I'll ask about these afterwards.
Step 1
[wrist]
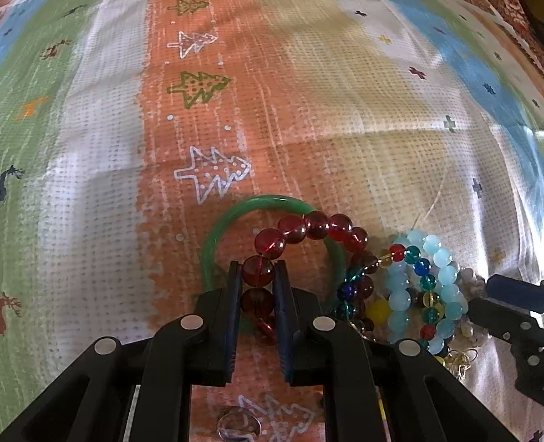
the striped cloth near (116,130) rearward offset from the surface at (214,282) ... 2.1 cm
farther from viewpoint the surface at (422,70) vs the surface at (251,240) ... The surface at (422,70)
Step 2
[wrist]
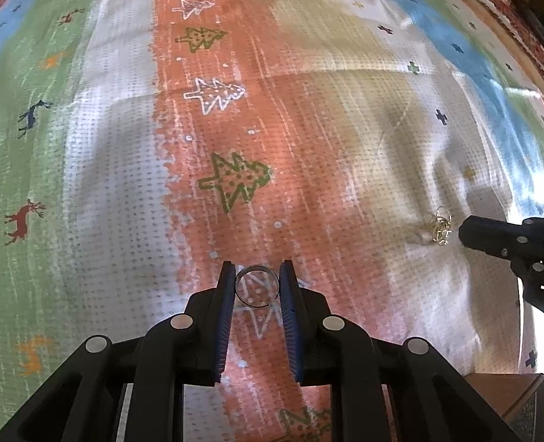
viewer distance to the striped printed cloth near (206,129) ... 16.7 cm
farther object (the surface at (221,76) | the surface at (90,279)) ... The surface at (221,76)
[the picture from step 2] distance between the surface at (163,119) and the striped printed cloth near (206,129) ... 3.0 cm
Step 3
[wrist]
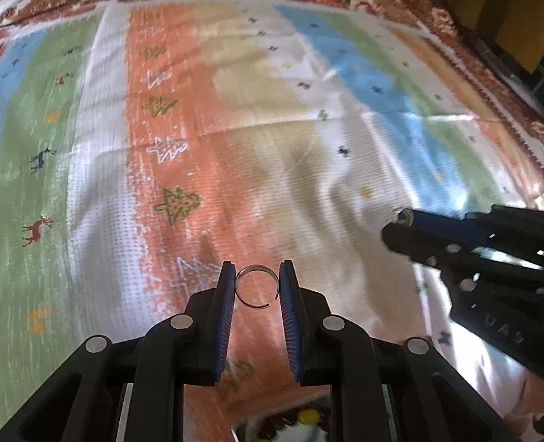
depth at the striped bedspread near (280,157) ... 28.8 cm
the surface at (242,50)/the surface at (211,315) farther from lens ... The surface at (242,50)
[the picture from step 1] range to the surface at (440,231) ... 15.6 cm
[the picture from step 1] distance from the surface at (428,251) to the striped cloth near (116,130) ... 20.6 cm
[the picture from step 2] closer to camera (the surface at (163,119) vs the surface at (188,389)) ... The surface at (188,389)
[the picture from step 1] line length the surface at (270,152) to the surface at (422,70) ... 19.2 cm
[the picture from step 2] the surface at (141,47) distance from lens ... 18.1 cm
